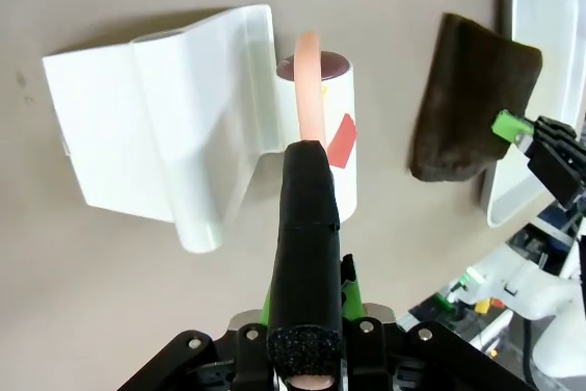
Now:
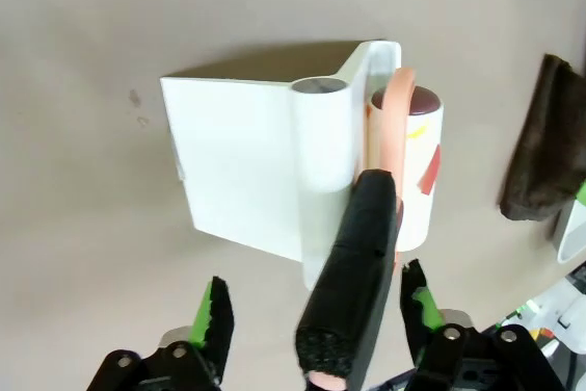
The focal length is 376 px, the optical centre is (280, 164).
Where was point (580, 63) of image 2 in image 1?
[488, 21]
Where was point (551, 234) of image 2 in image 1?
[478, 197]
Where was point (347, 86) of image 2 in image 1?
[183, 34]
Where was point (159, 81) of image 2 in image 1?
[41, 61]
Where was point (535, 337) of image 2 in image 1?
[485, 310]
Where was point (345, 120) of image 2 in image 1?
[182, 66]
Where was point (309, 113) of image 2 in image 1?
[147, 63]
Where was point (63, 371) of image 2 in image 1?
out of view
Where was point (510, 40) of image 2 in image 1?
out of view
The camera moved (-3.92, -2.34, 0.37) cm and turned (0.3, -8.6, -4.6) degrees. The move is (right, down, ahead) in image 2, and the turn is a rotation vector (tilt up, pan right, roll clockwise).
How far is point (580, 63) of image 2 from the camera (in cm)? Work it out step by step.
Match in image 1: (488, 21)
Lens distortion: too large to triangulate
Estimated depth ≈ 30.9 cm
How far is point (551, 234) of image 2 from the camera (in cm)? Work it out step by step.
Match in image 1: (478, 197)
Lens distortion: too large to triangulate
Estimated depth ≈ 42.8 cm
